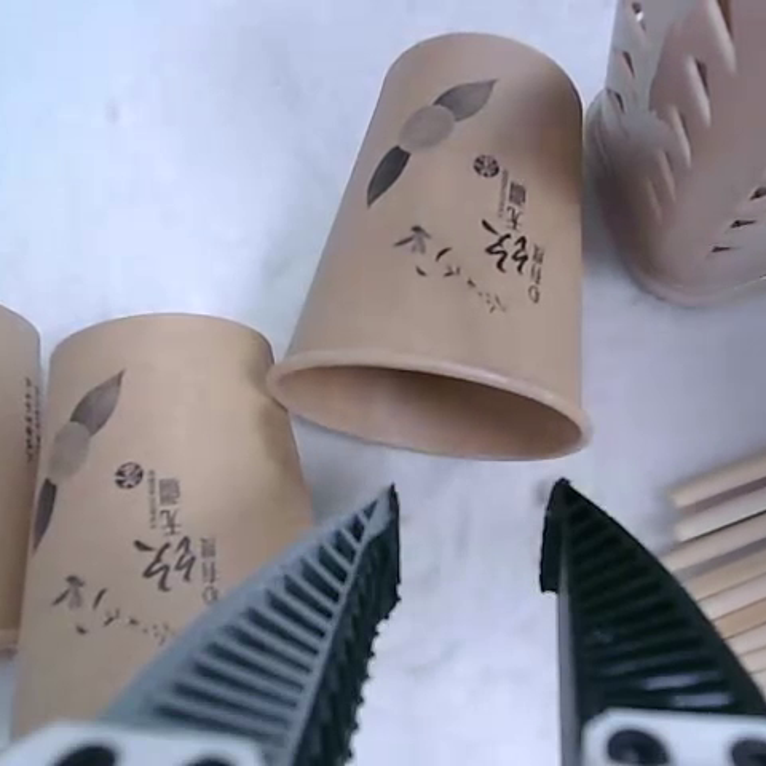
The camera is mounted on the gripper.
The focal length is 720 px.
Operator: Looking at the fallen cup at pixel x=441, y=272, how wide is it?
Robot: 2.2 inches
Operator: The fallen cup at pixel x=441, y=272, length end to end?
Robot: 4.1 inches
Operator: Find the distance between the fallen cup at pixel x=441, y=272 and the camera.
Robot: 5.5 inches
